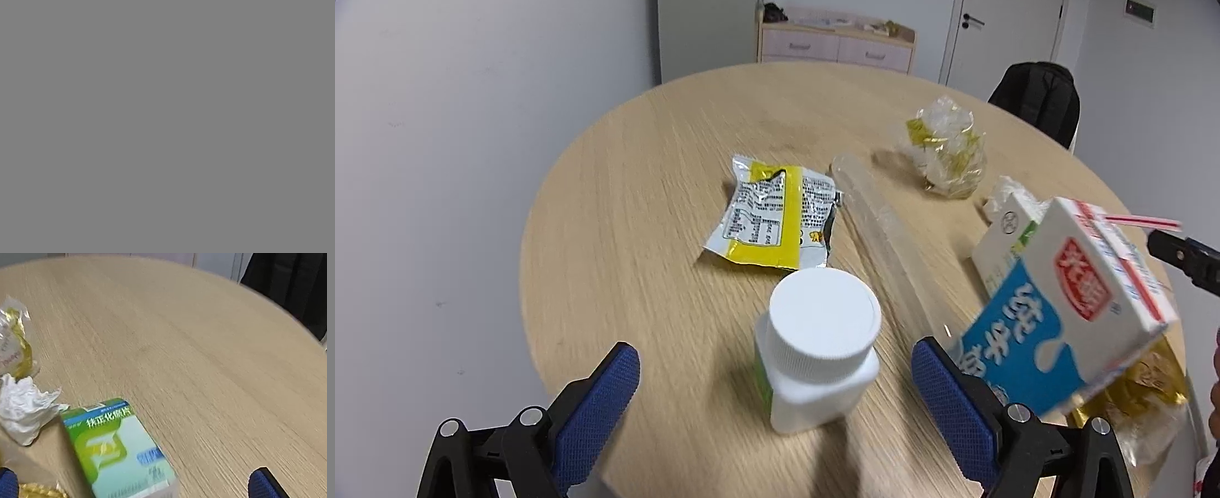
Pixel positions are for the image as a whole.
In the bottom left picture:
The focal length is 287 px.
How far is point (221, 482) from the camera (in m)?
0.208
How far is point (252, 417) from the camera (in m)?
0.260
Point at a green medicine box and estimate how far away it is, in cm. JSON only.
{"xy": [120, 462], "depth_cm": 16.7}
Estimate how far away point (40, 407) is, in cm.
21.8
